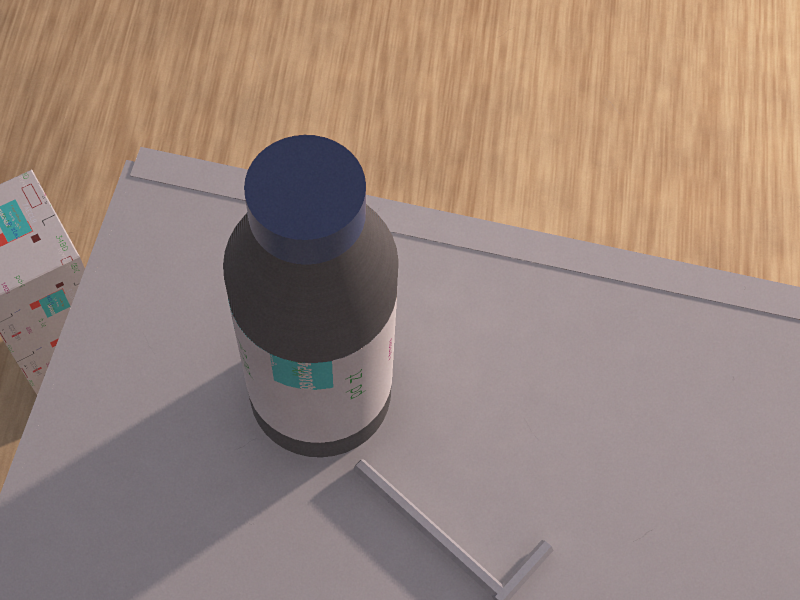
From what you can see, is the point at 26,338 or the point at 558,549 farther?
the point at 26,338

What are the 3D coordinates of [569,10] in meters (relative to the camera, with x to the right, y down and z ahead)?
(0.152, -0.260, 1.156)

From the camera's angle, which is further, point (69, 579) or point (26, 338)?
point (26, 338)

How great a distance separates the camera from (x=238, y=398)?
1.436 feet

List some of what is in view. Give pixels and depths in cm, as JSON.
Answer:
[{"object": "bottle", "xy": [313, 298], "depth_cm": 33.4}]

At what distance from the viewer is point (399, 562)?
41.5cm

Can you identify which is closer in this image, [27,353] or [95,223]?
[27,353]

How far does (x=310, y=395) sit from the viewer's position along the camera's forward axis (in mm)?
378

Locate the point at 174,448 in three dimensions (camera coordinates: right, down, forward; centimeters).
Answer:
(-7.5, 4.9, 42.9)

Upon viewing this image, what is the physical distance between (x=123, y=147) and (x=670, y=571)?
769 millimetres

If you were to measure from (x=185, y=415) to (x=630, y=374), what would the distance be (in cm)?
15.3

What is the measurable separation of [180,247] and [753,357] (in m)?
0.206

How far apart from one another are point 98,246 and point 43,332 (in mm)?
413

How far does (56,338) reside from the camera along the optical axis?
0.868m

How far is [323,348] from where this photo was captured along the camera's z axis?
34.8 centimetres

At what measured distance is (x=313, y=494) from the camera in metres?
0.424

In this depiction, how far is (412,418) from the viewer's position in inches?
17.17

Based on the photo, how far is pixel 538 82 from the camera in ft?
3.680
